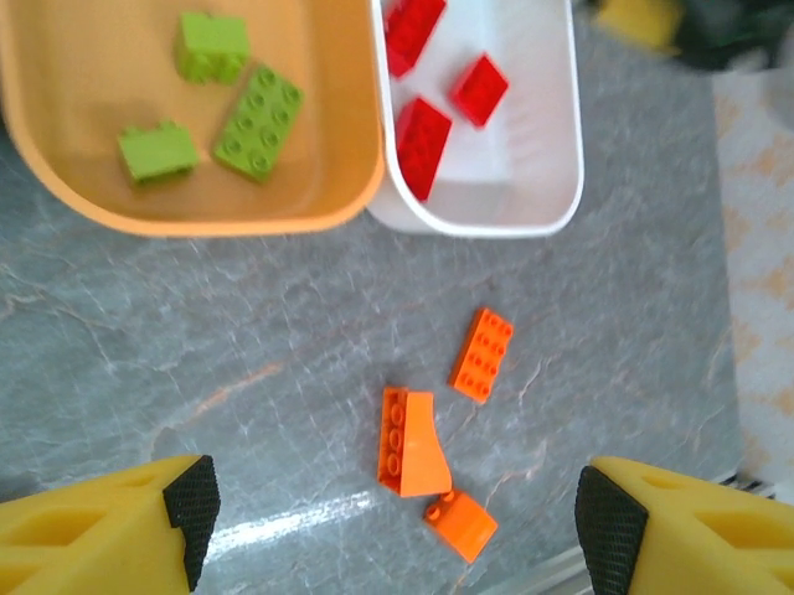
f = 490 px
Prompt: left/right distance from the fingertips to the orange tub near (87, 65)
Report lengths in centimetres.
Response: It's 16 centimetres to the left.

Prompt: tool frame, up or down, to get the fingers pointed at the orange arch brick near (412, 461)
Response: The gripper should go down.

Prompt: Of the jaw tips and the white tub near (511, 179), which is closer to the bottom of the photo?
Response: The jaw tips are nearer the bottom of the photo than the white tub near (511, 179).

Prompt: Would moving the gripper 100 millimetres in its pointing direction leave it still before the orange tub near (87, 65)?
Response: Yes.

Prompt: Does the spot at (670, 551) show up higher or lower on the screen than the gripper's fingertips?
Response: The spot at (670, 551) is lower in the picture.

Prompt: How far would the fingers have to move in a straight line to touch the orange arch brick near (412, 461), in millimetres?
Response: 218 millimetres.

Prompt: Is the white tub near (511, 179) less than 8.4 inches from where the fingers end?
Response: No.

